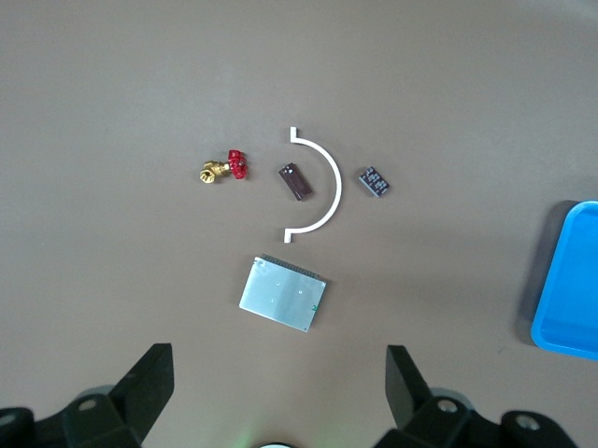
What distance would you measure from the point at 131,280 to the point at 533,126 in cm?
76.2

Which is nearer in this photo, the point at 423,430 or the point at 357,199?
the point at 423,430

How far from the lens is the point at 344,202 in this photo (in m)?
0.634

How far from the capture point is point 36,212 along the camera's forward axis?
0.677 m

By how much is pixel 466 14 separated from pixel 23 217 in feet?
2.828

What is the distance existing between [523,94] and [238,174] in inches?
19.12

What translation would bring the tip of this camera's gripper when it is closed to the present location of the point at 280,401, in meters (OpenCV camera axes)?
(-0.031, 0.275, 0.534)

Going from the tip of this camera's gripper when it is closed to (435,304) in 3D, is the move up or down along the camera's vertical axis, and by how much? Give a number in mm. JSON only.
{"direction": "down", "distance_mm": 76}

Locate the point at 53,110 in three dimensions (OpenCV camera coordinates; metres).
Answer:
(-0.447, -0.212, 0.646)

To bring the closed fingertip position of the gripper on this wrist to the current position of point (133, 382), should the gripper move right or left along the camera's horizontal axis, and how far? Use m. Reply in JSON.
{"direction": "left", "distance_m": 0.045}

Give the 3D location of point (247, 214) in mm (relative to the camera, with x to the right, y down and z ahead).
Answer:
(-98, -25, 650)

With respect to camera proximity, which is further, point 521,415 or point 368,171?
point 368,171

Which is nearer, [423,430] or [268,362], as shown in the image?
[423,430]

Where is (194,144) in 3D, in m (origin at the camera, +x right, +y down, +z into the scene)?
(-0.189, -0.148, 0.637)

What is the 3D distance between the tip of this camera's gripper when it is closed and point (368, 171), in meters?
0.482

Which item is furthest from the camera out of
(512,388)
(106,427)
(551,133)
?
(512,388)

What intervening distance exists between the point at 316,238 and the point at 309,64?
0.969 ft

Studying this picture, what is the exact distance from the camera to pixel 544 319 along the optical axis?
634 mm

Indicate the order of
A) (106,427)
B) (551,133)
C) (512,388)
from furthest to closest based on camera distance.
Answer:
(512,388) → (551,133) → (106,427)

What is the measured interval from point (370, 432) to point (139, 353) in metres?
0.475

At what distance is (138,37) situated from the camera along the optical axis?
0.617m

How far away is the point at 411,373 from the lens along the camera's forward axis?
124 mm

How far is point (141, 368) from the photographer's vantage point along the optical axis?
0.415 feet

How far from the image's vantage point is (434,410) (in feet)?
0.338

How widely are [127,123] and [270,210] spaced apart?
0.298 meters

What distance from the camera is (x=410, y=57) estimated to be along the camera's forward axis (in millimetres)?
591

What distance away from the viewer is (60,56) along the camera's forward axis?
24.85 inches
